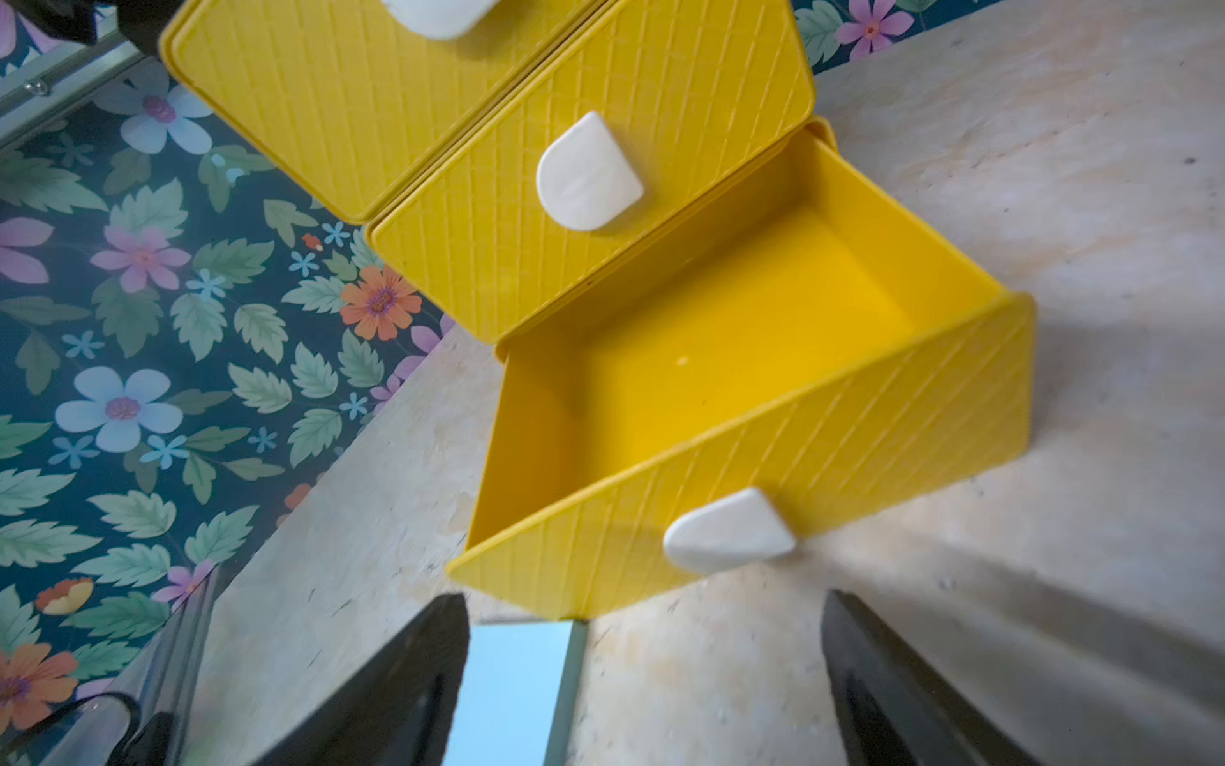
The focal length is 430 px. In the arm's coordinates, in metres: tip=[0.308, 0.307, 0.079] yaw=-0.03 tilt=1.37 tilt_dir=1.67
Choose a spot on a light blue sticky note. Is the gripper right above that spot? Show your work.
Light blue sticky note: at (525, 660)
Where the gripper would land: (753, 703)
Error right in the picture ≈ -0.090 m
Error up in the picture ≈ 0.023 m
Picture right, in the arm's axes = (cos(yaw), sin(yaw)) = (cos(-0.03), sin(-0.03)) = (1.000, -0.030)
Picture up, in the arm's axes = (-sin(yaw), cos(yaw)) = (0.030, 1.000)
Move = error right · picture right + error up · picture up = -0.090 · (1.000, -0.030) + 0.023 · (0.030, 1.000) = (-0.089, 0.026) m
Target = tip + move = (0.308, 0.307) + (-0.089, 0.026) = (0.219, 0.333) m
Length of the move = √((-0.089)² + 0.026²) = 0.093 m
Lined up (within 0.02 m)? 0.093 ≥ 0.02, so no
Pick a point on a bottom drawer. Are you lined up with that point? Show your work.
Bottom drawer: at (810, 296)
Where the gripper would land: (753, 703)
Error right in the picture ≈ 0.069 m
Error up in the picture ≈ 0.149 m
Picture right, in the arm's axes = (cos(yaw), sin(yaw)) = (cos(-0.03), sin(-0.03)) = (1.000, -0.030)
Picture up, in the arm's axes = (-sin(yaw), cos(yaw)) = (0.030, 1.000)
Move = error right · picture right + error up · picture up = 0.069 · (1.000, -0.030) + 0.149 · (0.030, 1.000) = (0.073, 0.147) m
Target = tip + move = (0.308, 0.307) + (0.073, 0.147) = (0.381, 0.454) m
Length of the move = √(0.073² + 0.147²) = 0.164 m
Lined up (within 0.02 m)? 0.164 ≥ 0.02, so no
